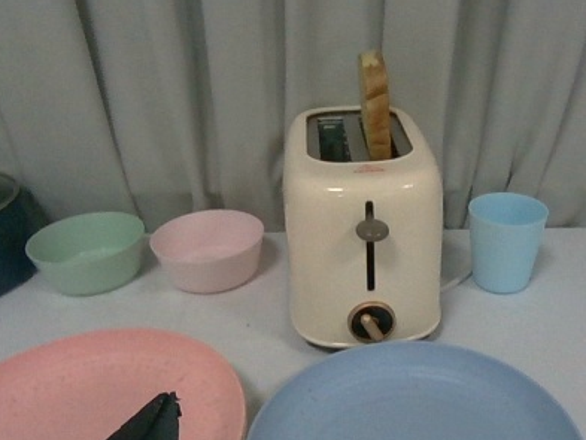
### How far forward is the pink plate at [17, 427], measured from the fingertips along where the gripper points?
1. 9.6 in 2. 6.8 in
1. 9.6 in

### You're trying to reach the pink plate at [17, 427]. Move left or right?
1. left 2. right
1. left

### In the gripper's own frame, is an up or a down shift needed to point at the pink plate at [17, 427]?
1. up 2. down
2. down

